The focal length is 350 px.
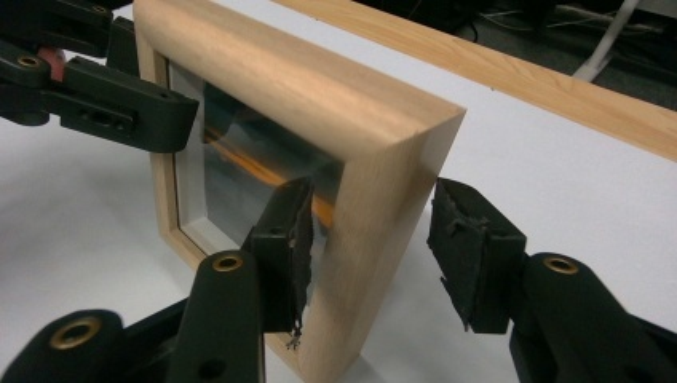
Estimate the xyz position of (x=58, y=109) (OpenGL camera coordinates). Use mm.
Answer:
(-90, 26, -111)

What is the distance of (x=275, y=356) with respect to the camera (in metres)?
0.156

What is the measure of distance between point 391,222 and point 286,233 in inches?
0.93

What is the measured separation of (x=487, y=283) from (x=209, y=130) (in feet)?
0.376

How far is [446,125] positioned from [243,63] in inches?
2.03

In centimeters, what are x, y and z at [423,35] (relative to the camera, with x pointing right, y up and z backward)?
(9.5, 17.2, -38.3)

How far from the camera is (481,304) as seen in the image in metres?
0.073

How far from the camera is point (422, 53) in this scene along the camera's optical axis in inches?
14.12

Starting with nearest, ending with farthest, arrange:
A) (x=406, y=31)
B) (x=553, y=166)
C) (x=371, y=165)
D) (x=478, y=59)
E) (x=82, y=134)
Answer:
1. (x=371, y=165)
2. (x=553, y=166)
3. (x=82, y=134)
4. (x=478, y=59)
5. (x=406, y=31)

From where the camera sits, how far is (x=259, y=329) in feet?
0.171

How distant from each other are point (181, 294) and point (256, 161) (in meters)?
0.104

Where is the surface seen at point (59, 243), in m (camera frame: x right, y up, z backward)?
(-0.161, -0.030, -0.199)

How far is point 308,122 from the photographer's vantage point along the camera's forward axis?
3.02 inches

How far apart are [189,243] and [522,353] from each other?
154 millimetres

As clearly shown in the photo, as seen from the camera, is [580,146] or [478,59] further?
[478,59]

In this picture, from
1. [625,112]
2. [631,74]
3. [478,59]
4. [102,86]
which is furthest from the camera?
[631,74]

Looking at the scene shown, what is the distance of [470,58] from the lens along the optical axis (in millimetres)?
351

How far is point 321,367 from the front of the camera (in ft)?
0.424

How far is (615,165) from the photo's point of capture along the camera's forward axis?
0.227m

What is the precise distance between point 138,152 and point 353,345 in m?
0.211

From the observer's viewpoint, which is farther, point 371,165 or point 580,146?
point 580,146

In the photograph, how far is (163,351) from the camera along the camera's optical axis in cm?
6.1

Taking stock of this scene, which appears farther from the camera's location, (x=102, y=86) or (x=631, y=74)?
(x=631, y=74)
